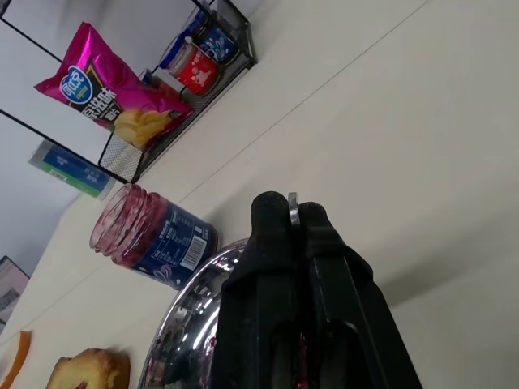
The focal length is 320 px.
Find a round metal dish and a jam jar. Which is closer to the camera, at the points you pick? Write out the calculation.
Round metal dish: pixel (179, 360), depth ~ 19.2 cm
Jam jar: pixel (148, 235), depth ~ 21.8 cm
Depths: 19.2 < 21.8
Closer: round metal dish
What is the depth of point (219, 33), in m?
0.459
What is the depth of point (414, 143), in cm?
16.6
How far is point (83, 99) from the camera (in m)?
0.455
